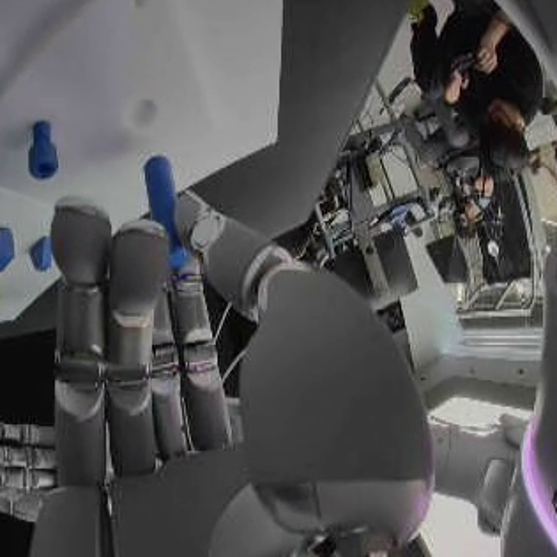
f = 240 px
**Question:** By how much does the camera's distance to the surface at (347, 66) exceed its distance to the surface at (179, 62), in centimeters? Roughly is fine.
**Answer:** That's about 7 centimeters.

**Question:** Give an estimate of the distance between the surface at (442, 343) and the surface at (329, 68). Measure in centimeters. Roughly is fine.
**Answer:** It comes to 413 centimeters.

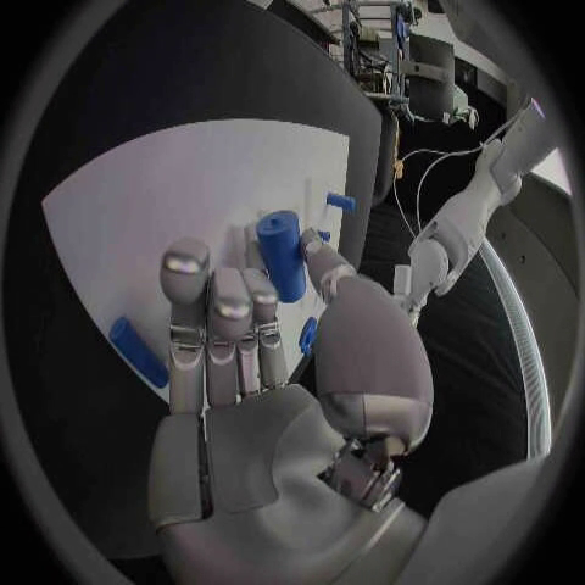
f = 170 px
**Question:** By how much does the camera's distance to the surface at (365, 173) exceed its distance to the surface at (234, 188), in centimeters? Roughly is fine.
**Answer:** That's about 30 centimeters.

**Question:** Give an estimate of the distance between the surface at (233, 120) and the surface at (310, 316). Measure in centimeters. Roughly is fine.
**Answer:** It comes to 31 centimeters.

